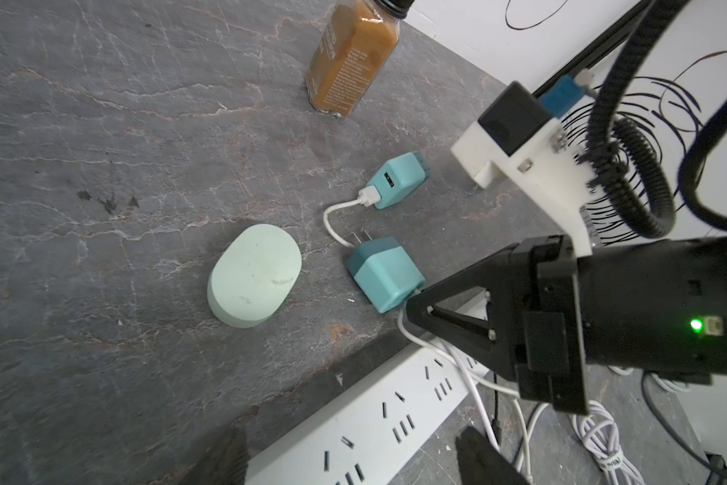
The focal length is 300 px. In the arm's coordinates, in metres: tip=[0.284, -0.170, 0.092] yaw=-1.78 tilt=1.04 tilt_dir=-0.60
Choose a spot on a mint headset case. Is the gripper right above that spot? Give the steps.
Mint headset case: at (253, 282)
Spot straight below the gripper: (263, 430)
Error right in the image ≈ -0.021 m
Error up in the image ≈ 0.067 m
Image right, in the arm's axes = (cos(yaw), sin(yaw)) = (cos(-1.78), sin(-1.78)) = (-0.208, -0.978)
Image up, in the arm's axes = (-sin(yaw), cos(yaw)) = (0.978, -0.208)
Move = error right × image right + error up × image up = -0.021 × (-0.208, -0.978) + 0.067 × (0.978, -0.208) = (0.070, 0.007) m
New position = tip + move = (0.284, -0.170) + (0.070, 0.007) = (0.354, -0.163) m
Distance to move = √(0.070² + 0.007²) = 0.070 m
Lined up (within 0.02 m)? 0.070 ≥ 0.02, so no
